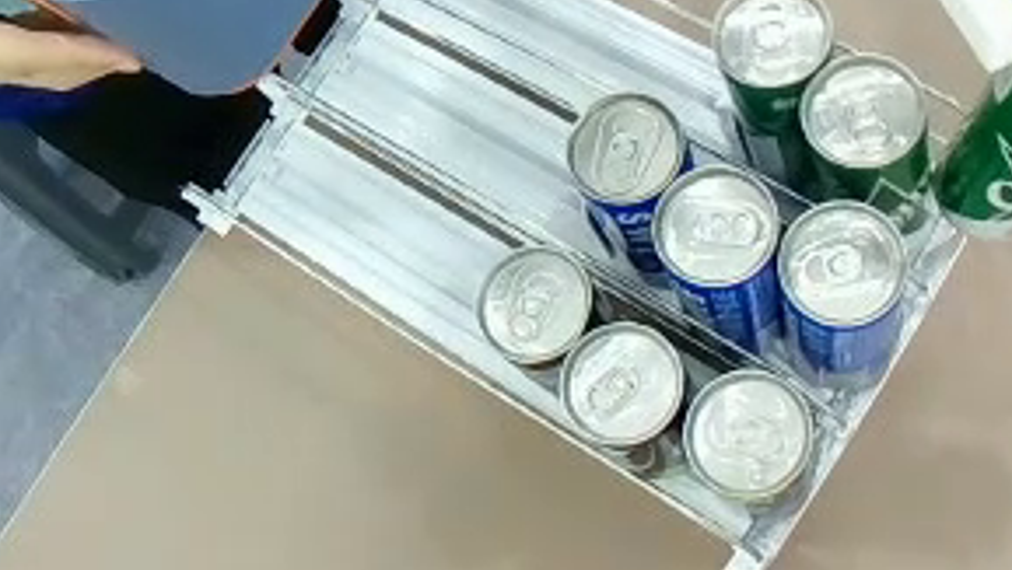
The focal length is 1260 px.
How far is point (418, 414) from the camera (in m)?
0.667
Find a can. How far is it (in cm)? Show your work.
Pixel: (716, 215)
Endpoints: (660, 258), (772, 258)
Size in pixels = 772 - 660 = 112 px
True size ≈ 4.6 cm
Depth = focal length · true size / size in pixels = 1260 · 4.6 / 112 = 51.8 cm
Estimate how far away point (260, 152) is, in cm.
74.8
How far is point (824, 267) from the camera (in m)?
0.471
